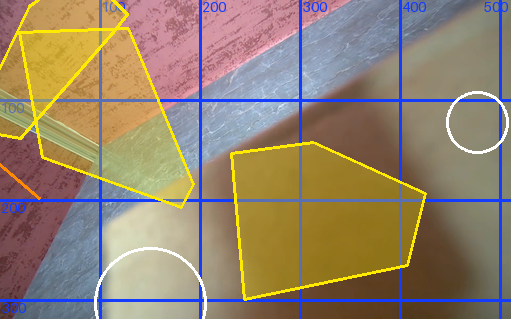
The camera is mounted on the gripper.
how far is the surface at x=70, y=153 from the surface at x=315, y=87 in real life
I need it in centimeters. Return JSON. {"value_cm": 63.5}
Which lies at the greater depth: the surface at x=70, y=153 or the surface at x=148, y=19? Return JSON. {"value": "surface at x=70, y=153"}
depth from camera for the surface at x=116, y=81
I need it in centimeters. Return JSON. {"value_cm": 39.8}
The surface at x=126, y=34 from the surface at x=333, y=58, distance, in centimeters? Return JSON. {"value_cm": 36.9}
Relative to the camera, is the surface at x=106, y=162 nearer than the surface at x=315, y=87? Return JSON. {"value": false}
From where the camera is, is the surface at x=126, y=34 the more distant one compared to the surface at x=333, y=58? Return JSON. {"value": true}
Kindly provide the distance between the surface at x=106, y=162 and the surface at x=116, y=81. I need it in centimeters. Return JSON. {"value_cm": 17.9}
